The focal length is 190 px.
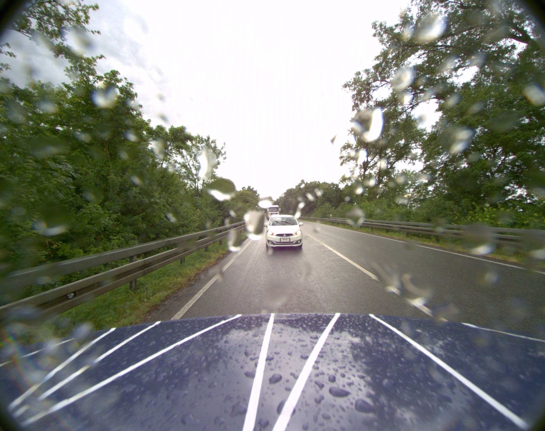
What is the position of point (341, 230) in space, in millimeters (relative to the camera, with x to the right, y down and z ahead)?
(5933, 1117, 16709)

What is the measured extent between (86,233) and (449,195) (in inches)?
635

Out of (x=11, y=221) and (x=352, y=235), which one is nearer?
(x=11, y=221)

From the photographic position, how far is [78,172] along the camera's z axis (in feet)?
18.4

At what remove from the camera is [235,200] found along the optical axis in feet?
119

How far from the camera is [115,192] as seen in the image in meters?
6.21

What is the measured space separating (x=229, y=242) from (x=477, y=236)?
11.0 meters

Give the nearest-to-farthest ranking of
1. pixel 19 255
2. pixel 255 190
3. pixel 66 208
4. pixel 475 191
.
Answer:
pixel 19 255 < pixel 66 208 < pixel 475 191 < pixel 255 190

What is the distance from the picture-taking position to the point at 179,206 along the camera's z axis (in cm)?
1055

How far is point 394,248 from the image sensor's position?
27.5 ft

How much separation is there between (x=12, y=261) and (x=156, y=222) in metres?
4.28

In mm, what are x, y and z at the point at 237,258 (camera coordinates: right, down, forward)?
(-1373, 1569, 7358)

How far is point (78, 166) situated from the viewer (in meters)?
6.03

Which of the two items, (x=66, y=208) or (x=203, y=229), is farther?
(x=203, y=229)

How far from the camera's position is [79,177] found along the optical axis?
5507 millimetres

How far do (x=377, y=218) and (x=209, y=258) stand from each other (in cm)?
1584

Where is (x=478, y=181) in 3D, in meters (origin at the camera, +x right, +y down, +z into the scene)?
(10.17, -1.81, 9.49)

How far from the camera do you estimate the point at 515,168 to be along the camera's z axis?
8572 mm

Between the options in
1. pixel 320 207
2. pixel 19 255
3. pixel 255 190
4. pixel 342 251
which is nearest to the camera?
pixel 19 255

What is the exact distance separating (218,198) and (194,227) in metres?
13.1

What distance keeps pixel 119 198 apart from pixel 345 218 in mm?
20866

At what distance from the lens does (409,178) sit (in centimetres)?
3847

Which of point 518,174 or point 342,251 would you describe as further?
point 518,174
